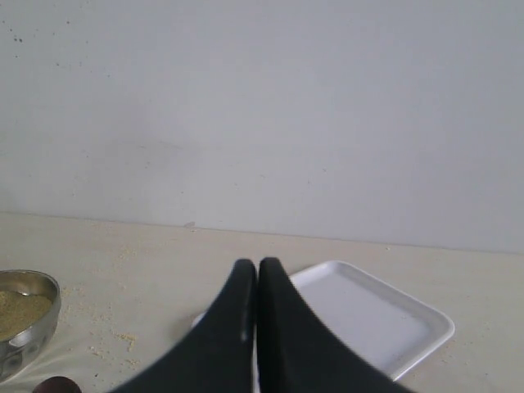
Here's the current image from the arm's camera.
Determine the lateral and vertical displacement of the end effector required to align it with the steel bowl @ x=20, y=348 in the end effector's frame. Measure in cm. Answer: 21.3 to the left and 19.9 down
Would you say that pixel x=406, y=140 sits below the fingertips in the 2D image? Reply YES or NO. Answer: NO
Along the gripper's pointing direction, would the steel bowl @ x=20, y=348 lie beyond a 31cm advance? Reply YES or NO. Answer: NO
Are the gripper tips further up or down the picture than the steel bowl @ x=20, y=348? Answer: up
